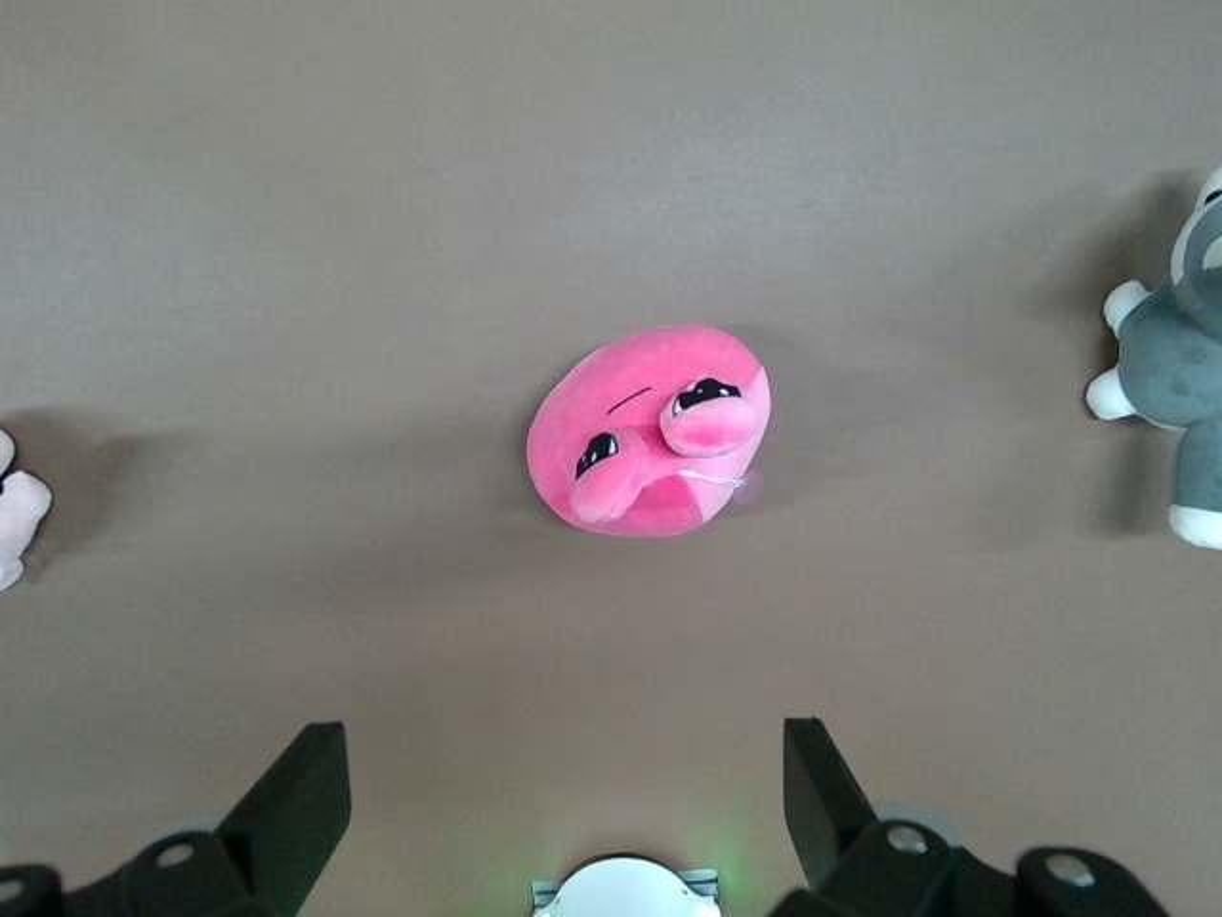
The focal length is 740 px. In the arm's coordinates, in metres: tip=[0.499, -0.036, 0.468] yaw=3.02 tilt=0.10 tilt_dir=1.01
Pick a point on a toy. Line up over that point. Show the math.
Toy: pixel (642, 440)
Where the gripper would land: (613, 464)
Offset right in the picture ~ 0.017 m
Offset up in the picture ~ 0.009 m
Picture right, in the arm's axes = (cos(yaw), sin(yaw)) = (cos(3.02), sin(3.02)) = (-0.993, 0.121)
Picture up, in the arm's axes = (-sin(yaw), cos(yaw)) = (-0.121, -0.993)
Move = offset right * picture right + offset up * picture up = 0.017 * (-0.993, 0.121) + 0.009 * (-0.121, -0.993) = (-0.018, -0.007) m
Goal = tip + move = (0.499, -0.036) + (-0.018, -0.007) = (0.481, -0.043) m
Distance to move = sqrt((-0.018)**2 + (-0.007)**2) = 0.019 m
Lined up already (within 0.02 m)? 0.019 < 0.02, so yes
